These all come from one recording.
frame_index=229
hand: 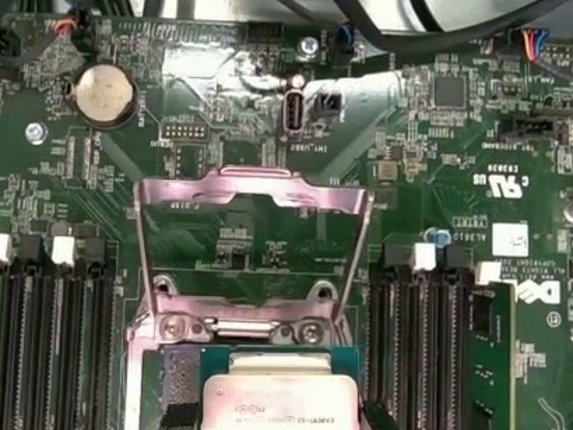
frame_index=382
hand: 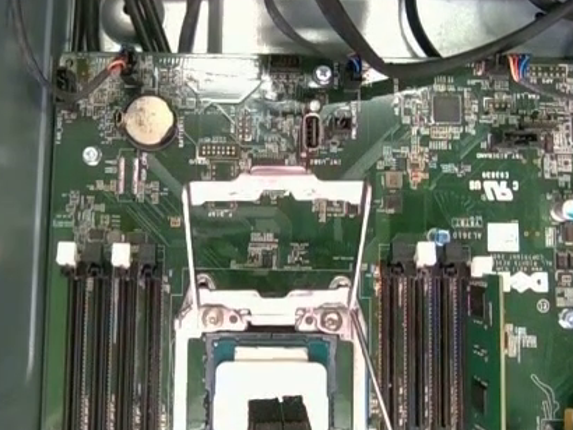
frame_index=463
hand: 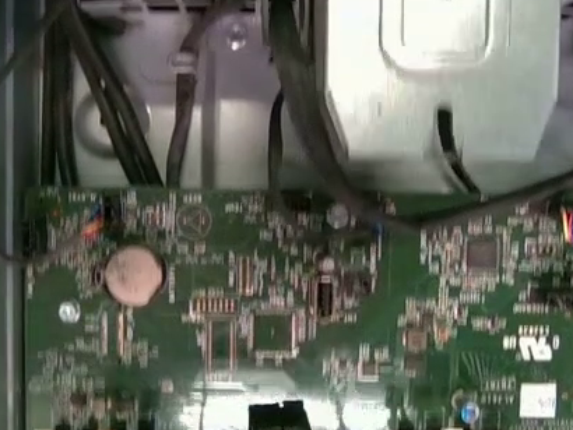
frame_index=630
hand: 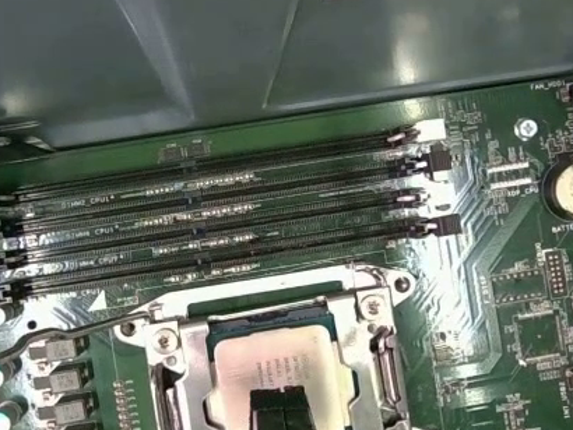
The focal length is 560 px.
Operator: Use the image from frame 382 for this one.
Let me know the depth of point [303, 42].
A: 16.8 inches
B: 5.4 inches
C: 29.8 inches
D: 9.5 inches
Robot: D: 9.5 inches
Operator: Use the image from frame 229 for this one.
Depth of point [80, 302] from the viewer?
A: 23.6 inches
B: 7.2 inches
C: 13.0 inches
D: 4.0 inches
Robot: B: 7.2 inches
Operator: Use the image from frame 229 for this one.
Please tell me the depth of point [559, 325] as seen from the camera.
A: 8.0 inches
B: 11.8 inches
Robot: A: 8.0 inches
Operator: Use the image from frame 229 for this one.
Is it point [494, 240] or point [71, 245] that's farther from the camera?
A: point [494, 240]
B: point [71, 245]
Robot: A: point [494, 240]
